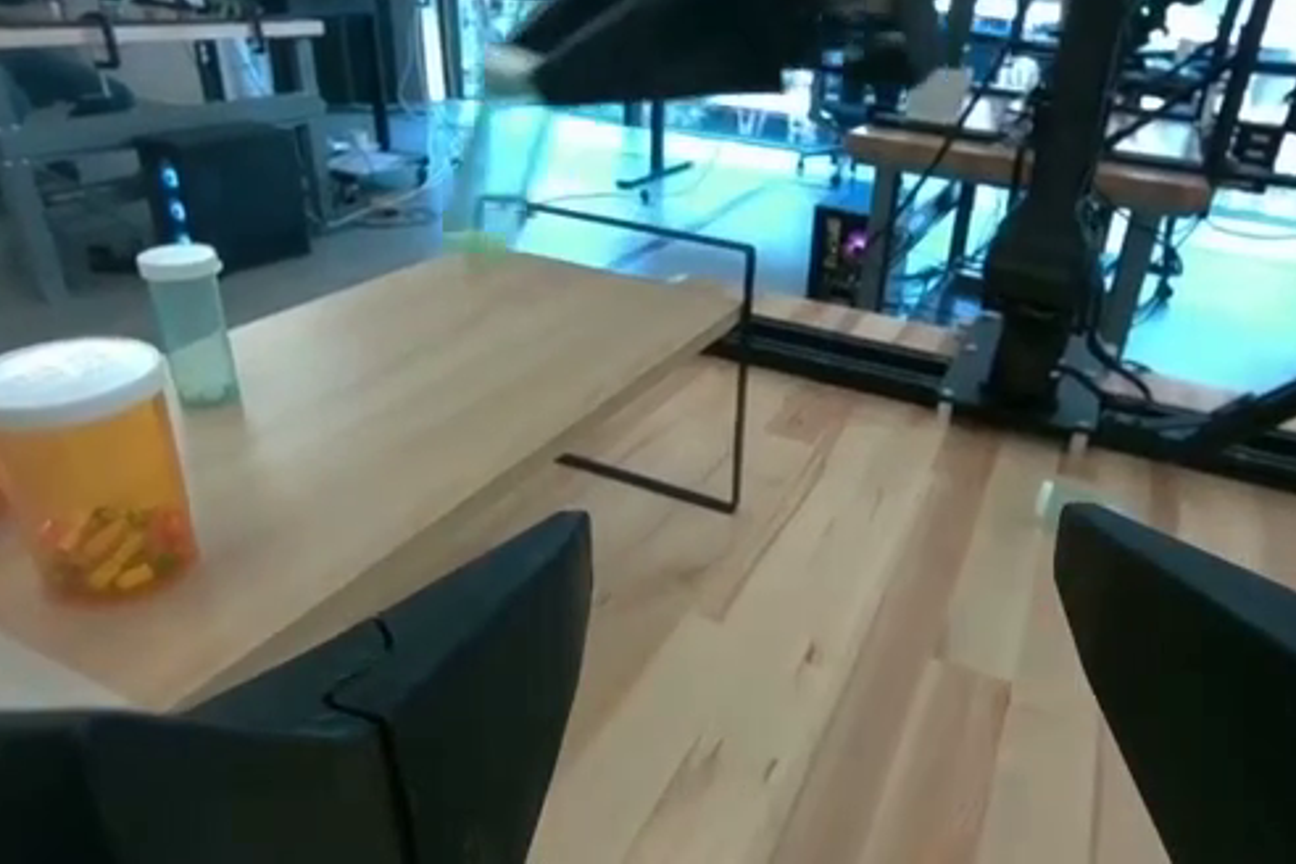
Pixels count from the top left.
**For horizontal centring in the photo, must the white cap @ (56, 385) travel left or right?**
Right

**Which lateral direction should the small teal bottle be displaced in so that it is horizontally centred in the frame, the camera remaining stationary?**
Right

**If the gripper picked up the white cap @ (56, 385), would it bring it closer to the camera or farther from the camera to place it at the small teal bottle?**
Farther

